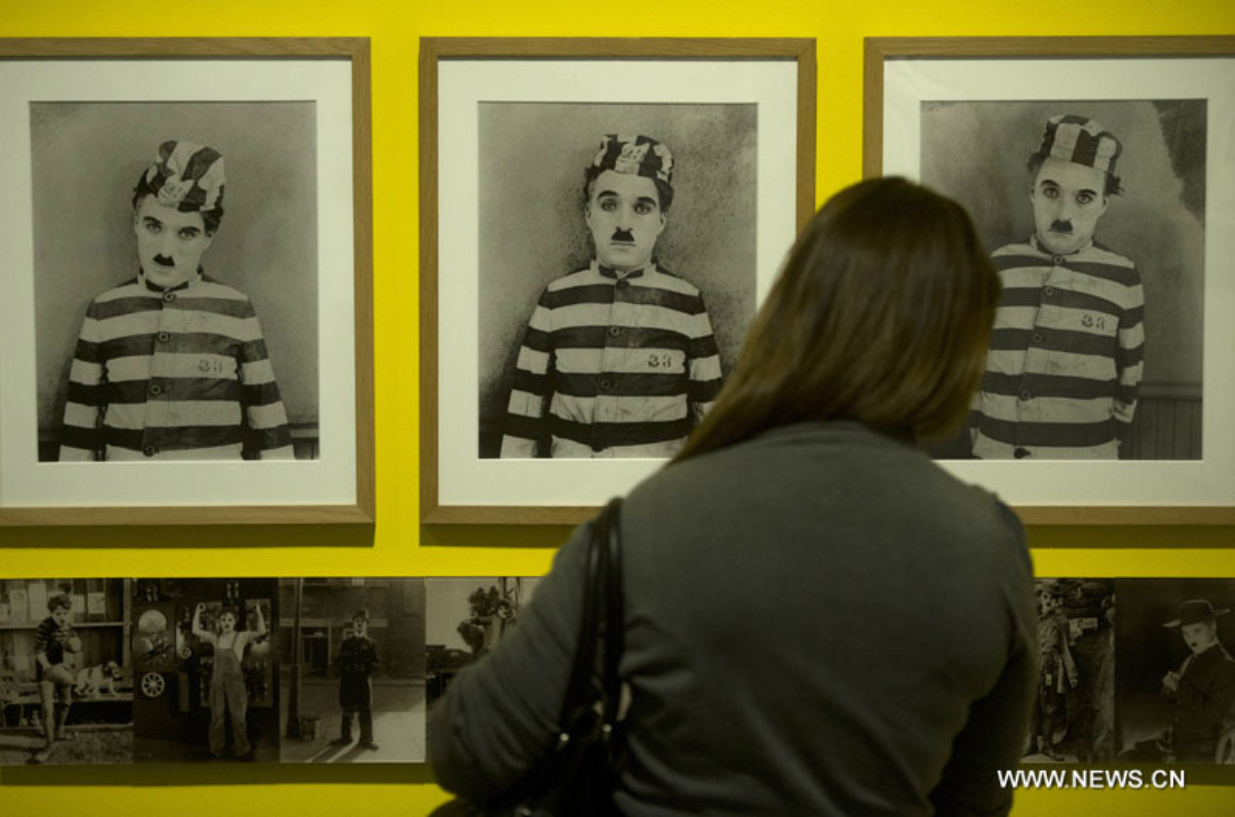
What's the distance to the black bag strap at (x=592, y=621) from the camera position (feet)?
3.5
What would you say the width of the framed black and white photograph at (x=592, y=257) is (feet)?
1.5
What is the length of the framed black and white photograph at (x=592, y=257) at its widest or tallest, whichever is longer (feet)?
2.2
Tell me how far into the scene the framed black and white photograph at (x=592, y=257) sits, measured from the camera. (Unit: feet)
5.7
